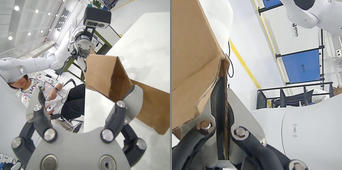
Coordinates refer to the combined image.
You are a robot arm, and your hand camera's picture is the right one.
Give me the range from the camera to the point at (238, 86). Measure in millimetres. About 2041 millimetres.
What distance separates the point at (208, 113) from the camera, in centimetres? About 9.4 centimetres.
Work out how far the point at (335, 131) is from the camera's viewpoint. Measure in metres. About 0.405 metres.
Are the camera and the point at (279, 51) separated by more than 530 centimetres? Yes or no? No.
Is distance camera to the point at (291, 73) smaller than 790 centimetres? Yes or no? Yes.
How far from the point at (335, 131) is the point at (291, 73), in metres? About 3.999 metres.
